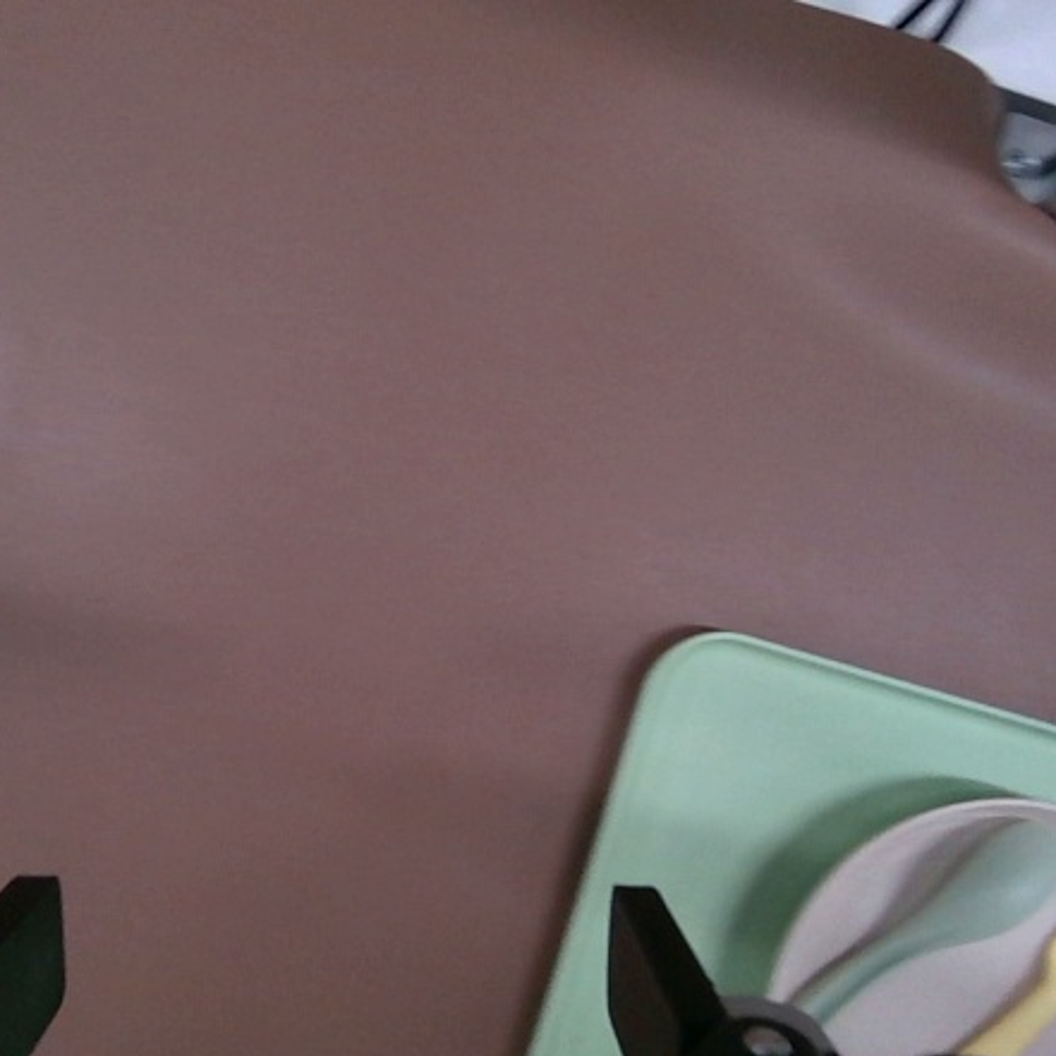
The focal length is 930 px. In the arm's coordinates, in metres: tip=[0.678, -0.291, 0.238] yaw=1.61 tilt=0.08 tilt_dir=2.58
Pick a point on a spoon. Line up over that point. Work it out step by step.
Spoon: at (1006, 875)
Going straight down, the gripper lands at: (348, 717)
Error right in the picture ≈ 0.290 m
Error up in the picture ≈ -0.076 m
Picture right, in the arm's axes = (cos(yaw), sin(yaw)) = (cos(1.61), sin(1.61)) = (-0.039, 0.999)
Picture up, in the arm's axes = (-sin(yaw), cos(yaw)) = (-0.999, -0.039)
Move = error right × picture right + error up × picture up = 0.290 × (-0.039, 0.999) + (-0.076) × (-0.999, -0.039) = (0.065, 0.293) m
Target = tip + move = (0.678, -0.291) + (0.065, 0.293) = (0.743, 0.002) m
Distance to move = √(0.065² + 0.293²) = 0.300 m
Already lined up (within 0.02 m)? 0.300 ≥ 0.02, so no
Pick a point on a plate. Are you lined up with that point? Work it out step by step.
Plate: at (927, 1004)
Going straight down, the gripper lands at: (348, 717)
Error right in the picture ≈ 0.256 m
Error up in the picture ≈ -0.135 m
Picture right, in the arm's axes = (cos(yaw), sin(yaw)) = (cos(1.61), sin(1.61)) = (-0.039, 0.999)
Picture up, in the arm's axes = (-sin(yaw), cos(yaw)) = (-0.999, -0.039)
Move = error right × picture right + error up × picture up = 0.256 × (-0.039, 0.999) + (-0.135) × (-0.999, -0.039) = (0.125, 0.261) m
Target = tip + move = (0.678, -0.291) + (0.125, 0.261) = (0.803, -0.030) m
Distance to move = √(0.125² + 0.261²) = 0.289 m
Lined up (within 0.02 m)? 0.289 ≥ 0.02, so no
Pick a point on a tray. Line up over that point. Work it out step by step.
Tray: at (774, 755)
Going straight down, the gripper lands at: (348, 717)
Error right in the picture ≈ 0.186 m
Error up in the picture ≈ -0.021 m
Picture right, in the arm's axes = (cos(yaw), sin(yaw)) = (cos(1.61), sin(1.61)) = (-0.039, 0.999)
Picture up, in the arm's axes = (-sin(yaw), cos(yaw)) = (-0.999, -0.039)
Move = error right × picture right + error up × picture up = 0.186 × (-0.039, 0.999) + (-0.021) × (-0.999, -0.039) = (0.014, 0.187) m
Target = tip + move = (0.678, -0.291) + (0.014, 0.187) = (0.692, -0.104) m
Distance to move = √(0.014² + 0.187²) = 0.188 m
Already lined up (within 0.02 m)? 0.188 ≥ 0.02, so no
